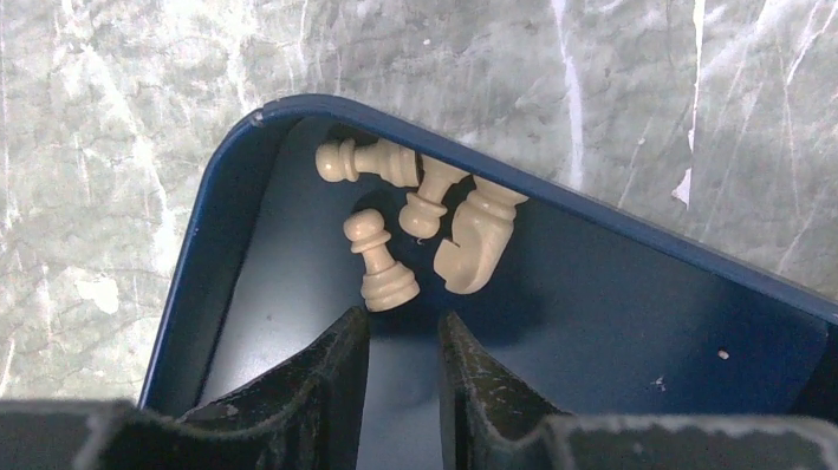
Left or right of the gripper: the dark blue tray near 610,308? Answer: right
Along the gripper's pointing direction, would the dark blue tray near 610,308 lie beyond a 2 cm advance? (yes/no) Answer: no
